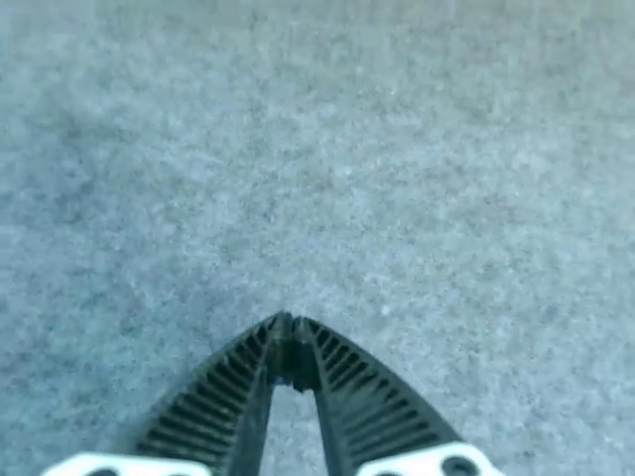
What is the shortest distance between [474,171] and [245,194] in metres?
0.103

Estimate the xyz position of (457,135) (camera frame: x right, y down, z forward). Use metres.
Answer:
(0.061, -0.048, 0.210)

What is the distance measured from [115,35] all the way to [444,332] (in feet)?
0.664

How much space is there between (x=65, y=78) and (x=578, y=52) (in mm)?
259

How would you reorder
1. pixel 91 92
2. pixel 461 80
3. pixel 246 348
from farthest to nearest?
pixel 461 80 > pixel 91 92 > pixel 246 348

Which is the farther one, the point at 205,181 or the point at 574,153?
the point at 574,153

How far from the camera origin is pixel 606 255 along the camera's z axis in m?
0.192

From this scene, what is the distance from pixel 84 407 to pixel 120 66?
148 millimetres

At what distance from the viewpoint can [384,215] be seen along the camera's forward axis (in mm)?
189

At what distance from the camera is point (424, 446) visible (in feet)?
0.265

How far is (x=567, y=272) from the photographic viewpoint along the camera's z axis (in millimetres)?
187

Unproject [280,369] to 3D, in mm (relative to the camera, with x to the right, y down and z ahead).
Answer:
(-12, 34, 116)

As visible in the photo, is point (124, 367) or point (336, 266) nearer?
point (124, 367)

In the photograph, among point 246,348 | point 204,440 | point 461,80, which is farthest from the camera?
point 461,80

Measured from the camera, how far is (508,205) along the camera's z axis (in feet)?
0.646

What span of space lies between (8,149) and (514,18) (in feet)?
0.847

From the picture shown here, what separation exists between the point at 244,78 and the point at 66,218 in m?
0.099

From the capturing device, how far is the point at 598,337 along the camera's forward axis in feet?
0.580

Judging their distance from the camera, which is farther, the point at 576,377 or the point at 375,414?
the point at 576,377

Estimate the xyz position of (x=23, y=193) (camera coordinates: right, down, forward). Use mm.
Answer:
(-119, -17, 176)

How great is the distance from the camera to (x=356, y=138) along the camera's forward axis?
0.203 metres

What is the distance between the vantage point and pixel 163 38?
0.711 ft

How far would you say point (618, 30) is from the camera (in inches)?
10.05
